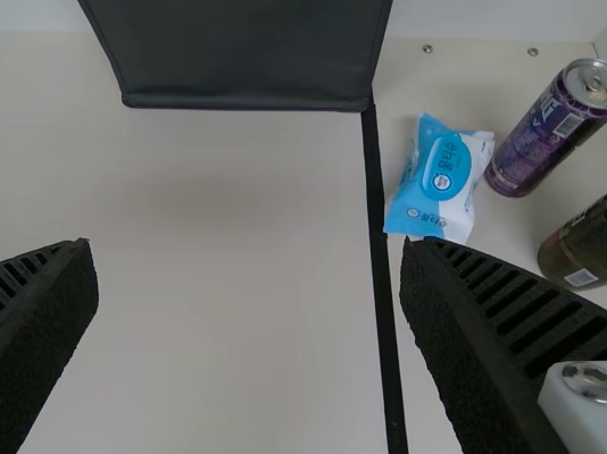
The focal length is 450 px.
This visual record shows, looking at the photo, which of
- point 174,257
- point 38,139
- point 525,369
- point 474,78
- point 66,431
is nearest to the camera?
point 525,369

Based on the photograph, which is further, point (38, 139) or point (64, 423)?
point (38, 139)

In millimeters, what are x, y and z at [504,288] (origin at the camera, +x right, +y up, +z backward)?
(39, -12, -90)

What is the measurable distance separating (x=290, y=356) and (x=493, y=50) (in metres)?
0.484

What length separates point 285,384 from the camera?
0.413m

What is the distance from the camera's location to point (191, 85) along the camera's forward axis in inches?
20.03

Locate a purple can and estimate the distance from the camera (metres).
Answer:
[556, 129], 0.407 metres

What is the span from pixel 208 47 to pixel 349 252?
0.852 ft

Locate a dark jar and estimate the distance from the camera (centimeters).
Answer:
(605, 234), 38.6 centimeters

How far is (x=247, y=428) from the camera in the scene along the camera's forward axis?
0.395 m

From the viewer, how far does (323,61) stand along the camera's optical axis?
0.480 meters

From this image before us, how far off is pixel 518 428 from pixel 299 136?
1.588ft

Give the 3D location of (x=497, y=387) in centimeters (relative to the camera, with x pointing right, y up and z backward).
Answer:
(2.9, -2.4, -6.9)

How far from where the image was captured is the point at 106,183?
486mm

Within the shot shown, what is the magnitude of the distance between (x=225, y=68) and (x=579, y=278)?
0.417m

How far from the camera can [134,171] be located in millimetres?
494

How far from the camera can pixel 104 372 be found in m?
0.405

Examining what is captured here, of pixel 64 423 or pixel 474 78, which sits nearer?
pixel 64 423

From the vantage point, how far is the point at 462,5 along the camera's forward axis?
565 millimetres
